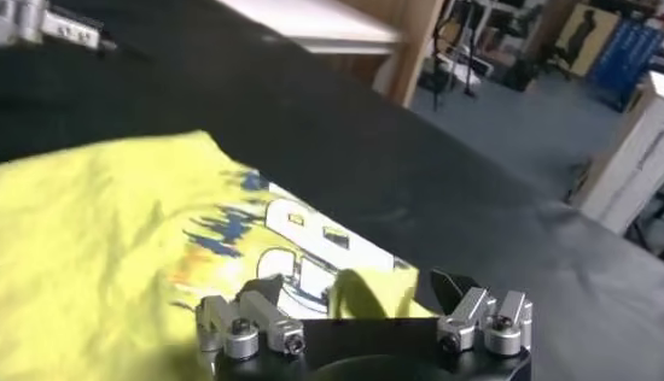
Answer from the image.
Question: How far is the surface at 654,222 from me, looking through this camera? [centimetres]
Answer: roughly 235.0 centimetres

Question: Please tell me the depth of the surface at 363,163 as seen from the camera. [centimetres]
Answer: roughly 42.7 centimetres

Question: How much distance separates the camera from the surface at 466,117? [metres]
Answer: roughly 3.223 metres

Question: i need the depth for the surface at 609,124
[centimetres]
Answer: roughly 425.1 centimetres

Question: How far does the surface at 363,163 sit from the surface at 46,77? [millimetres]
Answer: roughly 337 millimetres

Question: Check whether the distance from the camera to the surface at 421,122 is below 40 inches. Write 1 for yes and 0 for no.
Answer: 1

